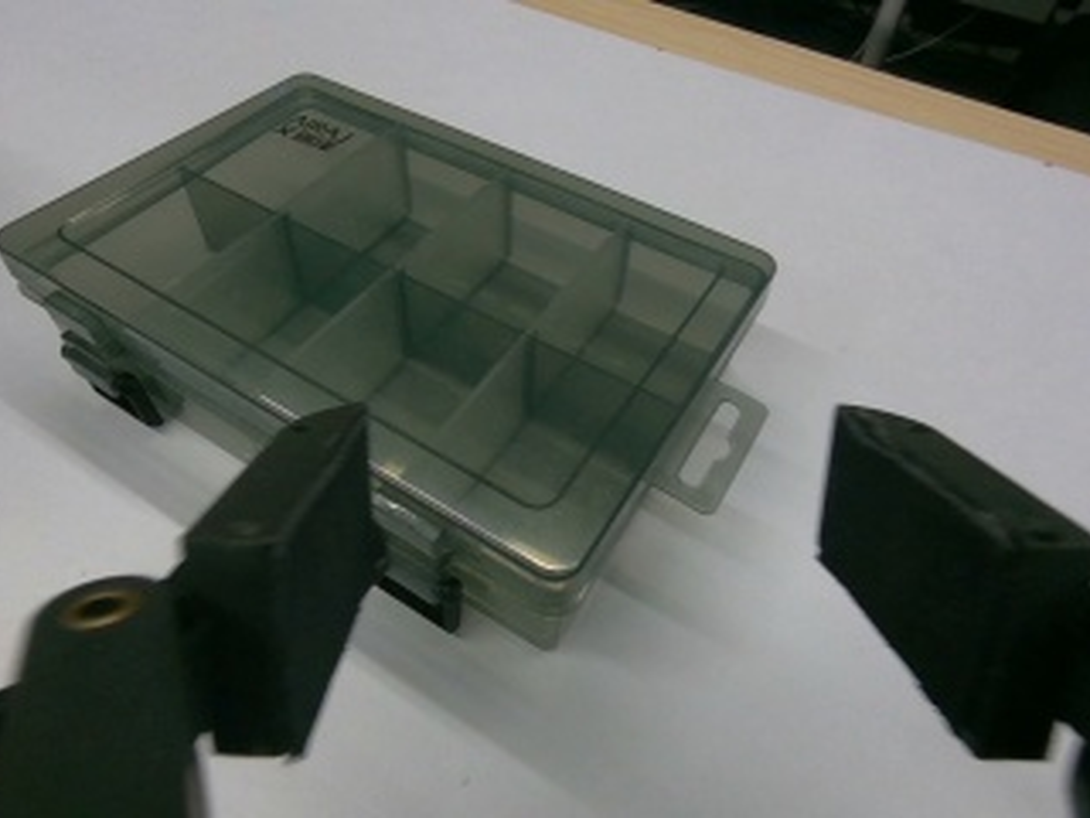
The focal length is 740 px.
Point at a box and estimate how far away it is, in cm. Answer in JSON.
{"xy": [396, 325], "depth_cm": 24.1}
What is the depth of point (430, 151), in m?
0.276
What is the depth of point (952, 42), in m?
1.667
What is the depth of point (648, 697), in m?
0.192
